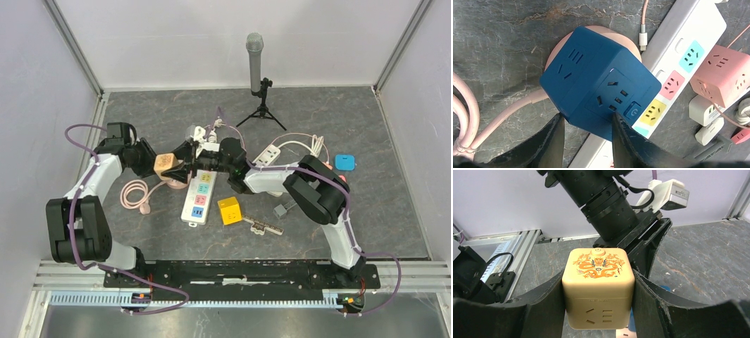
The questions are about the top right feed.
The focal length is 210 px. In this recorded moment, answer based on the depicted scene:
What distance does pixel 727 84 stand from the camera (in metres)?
0.282

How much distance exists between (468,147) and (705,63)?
30.8 centimetres

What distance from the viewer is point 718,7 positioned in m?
0.300

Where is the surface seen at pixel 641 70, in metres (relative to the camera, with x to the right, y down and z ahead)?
(0.026, -0.009, 0.140)

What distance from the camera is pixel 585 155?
0.267 metres

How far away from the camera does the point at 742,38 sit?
372 mm

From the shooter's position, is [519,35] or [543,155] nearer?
[543,155]

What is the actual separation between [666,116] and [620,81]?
244 millimetres

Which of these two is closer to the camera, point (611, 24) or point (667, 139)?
point (611, 24)

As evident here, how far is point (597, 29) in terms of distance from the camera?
0.197m

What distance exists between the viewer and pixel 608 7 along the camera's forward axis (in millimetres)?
209

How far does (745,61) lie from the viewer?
28.3 centimetres

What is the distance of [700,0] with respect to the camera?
23.2 cm

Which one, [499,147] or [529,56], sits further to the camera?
[499,147]

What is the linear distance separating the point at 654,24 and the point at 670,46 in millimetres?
34

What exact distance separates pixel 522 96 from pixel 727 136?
0.545m

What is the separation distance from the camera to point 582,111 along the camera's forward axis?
13.0 cm

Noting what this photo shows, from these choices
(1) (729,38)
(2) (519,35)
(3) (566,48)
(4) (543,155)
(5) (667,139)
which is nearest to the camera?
(4) (543,155)

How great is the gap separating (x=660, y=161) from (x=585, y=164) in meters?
0.212

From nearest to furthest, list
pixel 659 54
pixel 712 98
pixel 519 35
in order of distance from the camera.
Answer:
1. pixel 519 35
2. pixel 659 54
3. pixel 712 98

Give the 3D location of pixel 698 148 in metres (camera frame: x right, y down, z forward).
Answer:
(0.223, 0.148, 0.489)

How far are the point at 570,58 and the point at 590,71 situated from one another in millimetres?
22

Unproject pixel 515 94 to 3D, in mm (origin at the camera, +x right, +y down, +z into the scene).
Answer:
(-82, 11, 196)
